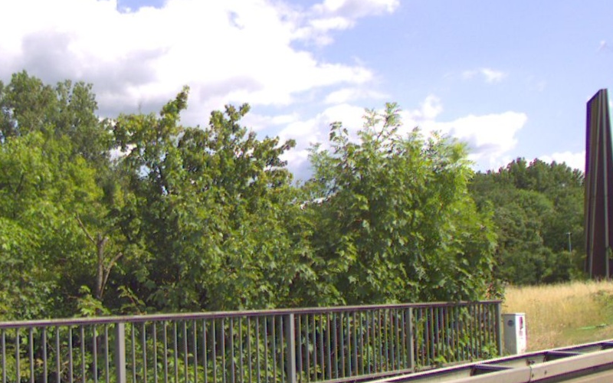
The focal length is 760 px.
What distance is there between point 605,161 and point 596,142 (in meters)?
2.36

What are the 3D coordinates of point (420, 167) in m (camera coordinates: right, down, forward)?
(1.56, -0.31, 11.61)

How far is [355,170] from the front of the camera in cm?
1101

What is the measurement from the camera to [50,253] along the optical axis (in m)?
13.9

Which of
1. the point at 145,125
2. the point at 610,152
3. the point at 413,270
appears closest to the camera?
the point at 413,270

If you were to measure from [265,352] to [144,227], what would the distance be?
5.73m

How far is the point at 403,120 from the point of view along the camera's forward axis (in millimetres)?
12250

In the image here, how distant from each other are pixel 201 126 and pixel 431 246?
5.94m

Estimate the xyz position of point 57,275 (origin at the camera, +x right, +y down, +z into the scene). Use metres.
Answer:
(-5.41, 1.73, 16.00)

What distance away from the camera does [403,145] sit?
11.3m

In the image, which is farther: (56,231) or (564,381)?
(56,231)

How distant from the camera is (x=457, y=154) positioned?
37.9ft

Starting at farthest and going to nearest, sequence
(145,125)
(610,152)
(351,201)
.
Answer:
(610,152) → (145,125) → (351,201)

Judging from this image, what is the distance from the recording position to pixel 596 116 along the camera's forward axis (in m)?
51.8

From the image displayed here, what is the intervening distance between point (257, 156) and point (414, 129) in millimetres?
4026

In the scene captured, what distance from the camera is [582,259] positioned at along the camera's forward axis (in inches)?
2045

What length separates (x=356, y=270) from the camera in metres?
10.5

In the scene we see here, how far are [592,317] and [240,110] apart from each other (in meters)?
16.3

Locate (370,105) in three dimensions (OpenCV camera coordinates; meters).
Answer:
(0.91, -1.25, 12.36)

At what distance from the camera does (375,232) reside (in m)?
11.6

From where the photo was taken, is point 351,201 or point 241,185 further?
point 241,185

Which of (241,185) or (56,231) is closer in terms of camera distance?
(56,231)

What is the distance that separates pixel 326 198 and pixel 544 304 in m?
23.0
